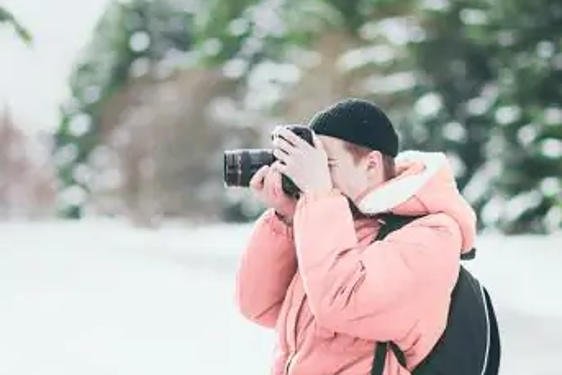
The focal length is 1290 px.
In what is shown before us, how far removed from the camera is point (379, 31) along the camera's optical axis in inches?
1461

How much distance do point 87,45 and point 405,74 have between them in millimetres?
38499

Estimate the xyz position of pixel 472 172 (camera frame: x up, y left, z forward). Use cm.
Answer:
(42, -540, 3611)

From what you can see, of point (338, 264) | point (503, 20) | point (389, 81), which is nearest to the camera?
point (338, 264)

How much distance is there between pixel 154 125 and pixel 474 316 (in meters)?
52.8

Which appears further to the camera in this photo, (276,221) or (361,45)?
(361,45)

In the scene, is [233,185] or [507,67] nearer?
[233,185]

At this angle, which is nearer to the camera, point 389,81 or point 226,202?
point 389,81

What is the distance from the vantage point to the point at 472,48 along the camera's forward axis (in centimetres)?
3556

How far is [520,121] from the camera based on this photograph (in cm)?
3105

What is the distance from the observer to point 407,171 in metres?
2.69

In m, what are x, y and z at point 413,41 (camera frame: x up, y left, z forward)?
(4.04, -3.68, 35.59)

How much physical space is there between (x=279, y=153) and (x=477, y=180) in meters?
31.8

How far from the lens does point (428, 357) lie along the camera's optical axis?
2652 mm

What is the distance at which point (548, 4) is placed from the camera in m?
30.6

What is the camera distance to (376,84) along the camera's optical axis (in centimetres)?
3749

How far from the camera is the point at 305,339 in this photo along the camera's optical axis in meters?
2.66

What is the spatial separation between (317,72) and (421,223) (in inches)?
1526

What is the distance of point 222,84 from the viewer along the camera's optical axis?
2176 inches

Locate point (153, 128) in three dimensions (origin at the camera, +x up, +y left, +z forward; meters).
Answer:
(2.51, 5.44, 55.12)

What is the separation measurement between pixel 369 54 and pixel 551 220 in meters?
10.4

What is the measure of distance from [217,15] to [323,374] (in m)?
58.3

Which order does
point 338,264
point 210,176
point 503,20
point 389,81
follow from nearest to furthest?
point 338,264 → point 503,20 → point 389,81 → point 210,176
